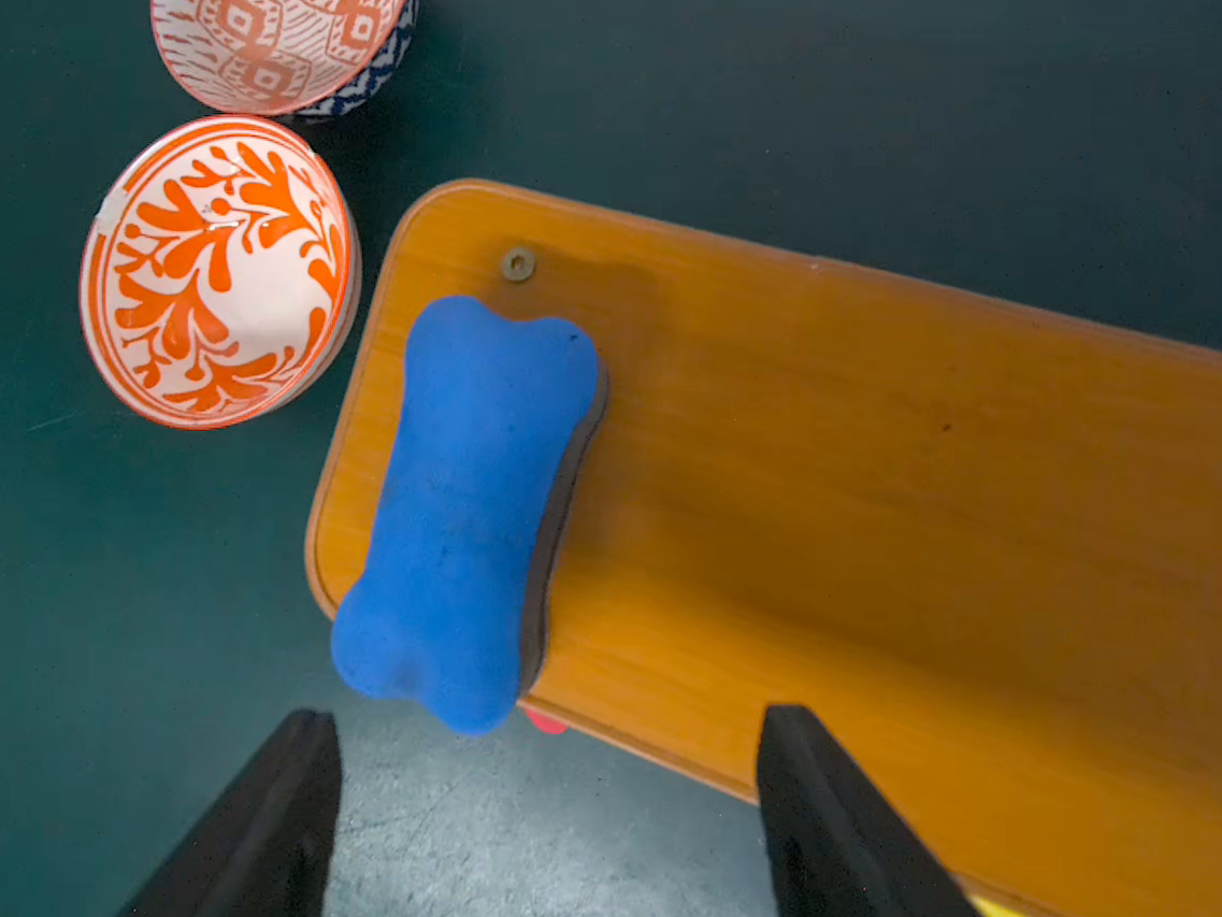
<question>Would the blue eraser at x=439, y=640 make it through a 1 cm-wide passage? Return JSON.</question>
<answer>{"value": false}</answer>
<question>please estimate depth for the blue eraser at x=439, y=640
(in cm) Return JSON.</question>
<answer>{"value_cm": 13}</answer>
